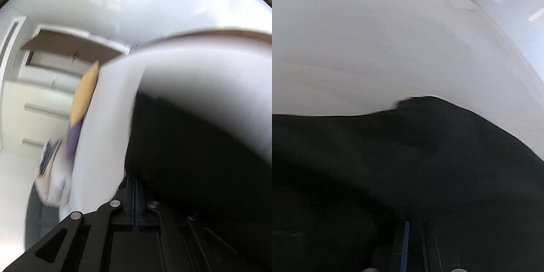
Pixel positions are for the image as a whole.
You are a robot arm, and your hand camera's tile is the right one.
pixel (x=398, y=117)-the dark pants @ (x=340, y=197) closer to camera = dark pants @ (x=340, y=197)
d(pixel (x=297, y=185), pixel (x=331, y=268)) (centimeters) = 4.4
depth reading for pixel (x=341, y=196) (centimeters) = 11.5
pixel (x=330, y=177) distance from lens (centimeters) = 11.4
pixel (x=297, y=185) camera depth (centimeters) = 10.9
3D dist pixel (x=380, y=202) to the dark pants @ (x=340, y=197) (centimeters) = 2.1
